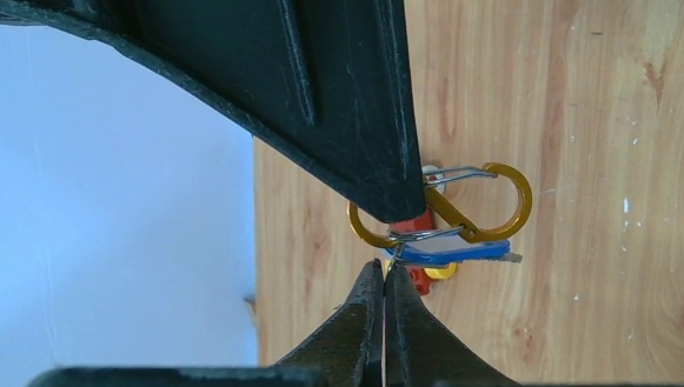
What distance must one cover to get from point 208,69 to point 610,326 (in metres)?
0.29

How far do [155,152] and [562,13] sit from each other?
493mm

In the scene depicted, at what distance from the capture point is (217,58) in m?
0.12

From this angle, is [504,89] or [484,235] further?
[504,89]

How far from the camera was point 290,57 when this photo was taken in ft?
0.38

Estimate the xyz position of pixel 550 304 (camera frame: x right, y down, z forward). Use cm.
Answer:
(14.4, 7.6, 33.6)

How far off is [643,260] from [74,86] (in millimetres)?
578

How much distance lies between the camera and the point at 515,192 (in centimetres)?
35.5

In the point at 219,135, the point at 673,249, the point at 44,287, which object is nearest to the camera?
the point at 673,249

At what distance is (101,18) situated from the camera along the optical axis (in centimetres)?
10.5

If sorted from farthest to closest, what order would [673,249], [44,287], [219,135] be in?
1. [219,135]
2. [44,287]
3. [673,249]

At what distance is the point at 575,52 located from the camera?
1.018 ft

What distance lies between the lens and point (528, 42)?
0.34m

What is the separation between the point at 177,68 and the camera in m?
0.11

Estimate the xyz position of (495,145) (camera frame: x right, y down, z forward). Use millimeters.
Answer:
(113, -35, 366)

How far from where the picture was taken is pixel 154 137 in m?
0.64

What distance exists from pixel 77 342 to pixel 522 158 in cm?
55.0

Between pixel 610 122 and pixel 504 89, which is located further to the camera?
pixel 504 89

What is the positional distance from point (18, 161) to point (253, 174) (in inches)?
10.05

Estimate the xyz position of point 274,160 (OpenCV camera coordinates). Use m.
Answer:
(-0.081, -0.040, 0.638)

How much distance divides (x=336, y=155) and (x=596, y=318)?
26.3 cm

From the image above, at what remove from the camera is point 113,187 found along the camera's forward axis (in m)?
0.62

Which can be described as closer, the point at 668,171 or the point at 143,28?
the point at 143,28
